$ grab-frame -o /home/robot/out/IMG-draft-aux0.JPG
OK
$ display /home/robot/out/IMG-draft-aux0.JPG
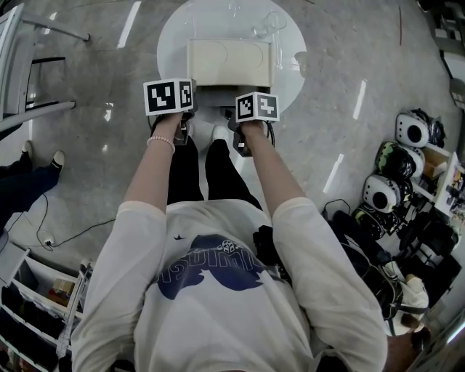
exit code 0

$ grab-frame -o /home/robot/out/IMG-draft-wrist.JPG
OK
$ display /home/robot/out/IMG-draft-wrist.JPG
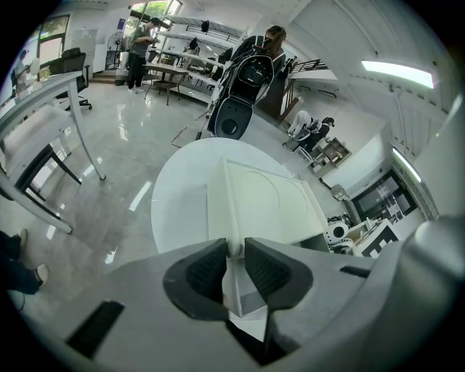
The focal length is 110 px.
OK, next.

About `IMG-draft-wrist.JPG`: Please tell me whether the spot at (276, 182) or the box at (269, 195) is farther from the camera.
The spot at (276, 182).

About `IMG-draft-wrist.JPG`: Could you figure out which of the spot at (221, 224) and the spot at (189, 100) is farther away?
The spot at (189, 100).

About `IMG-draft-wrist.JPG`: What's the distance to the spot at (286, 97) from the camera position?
4402 millimetres.

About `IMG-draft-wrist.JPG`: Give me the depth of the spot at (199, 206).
191 millimetres.

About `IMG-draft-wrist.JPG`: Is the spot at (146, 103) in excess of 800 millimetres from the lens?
Yes.

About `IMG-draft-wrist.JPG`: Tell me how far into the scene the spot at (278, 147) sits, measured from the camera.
2773 millimetres.

